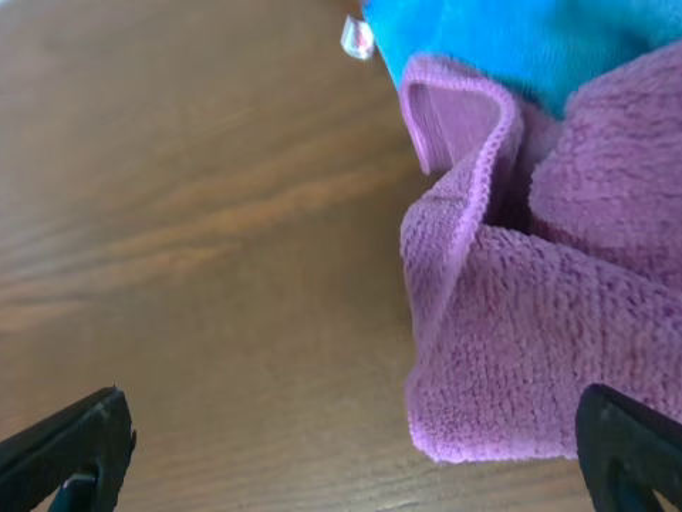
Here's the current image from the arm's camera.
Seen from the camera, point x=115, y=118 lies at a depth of 12.4 inches.
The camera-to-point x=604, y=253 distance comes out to 4.9 inches.
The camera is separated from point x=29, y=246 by 12.1 inches.
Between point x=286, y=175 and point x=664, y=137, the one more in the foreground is point x=664, y=137.
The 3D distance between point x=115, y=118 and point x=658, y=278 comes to 12.7 inches.
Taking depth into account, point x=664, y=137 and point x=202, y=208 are 8.5 inches apart.
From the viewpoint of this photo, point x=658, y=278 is 4.8 inches away.
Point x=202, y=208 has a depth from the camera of 10.3 inches.
